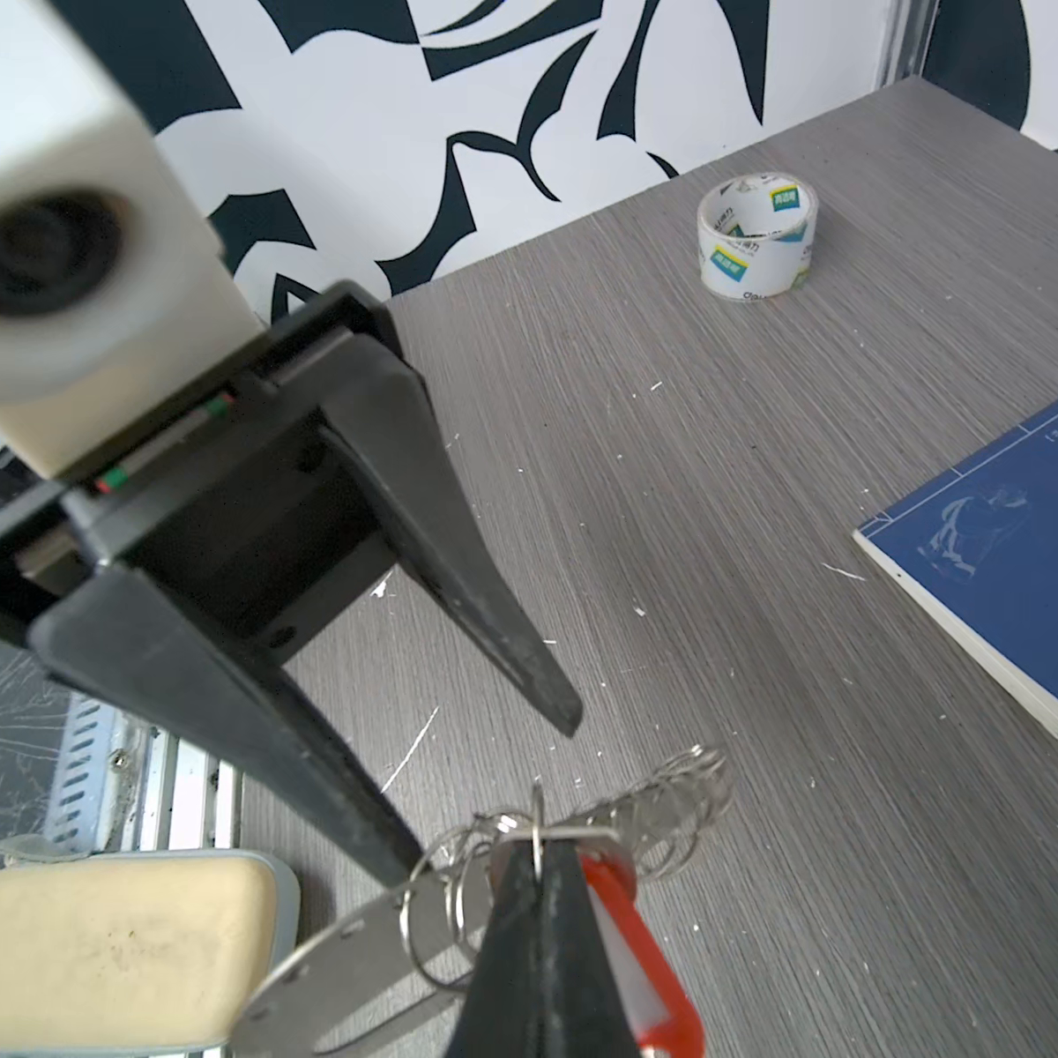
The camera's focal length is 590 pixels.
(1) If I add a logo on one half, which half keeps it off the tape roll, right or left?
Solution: left
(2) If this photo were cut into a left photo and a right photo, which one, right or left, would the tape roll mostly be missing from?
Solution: left
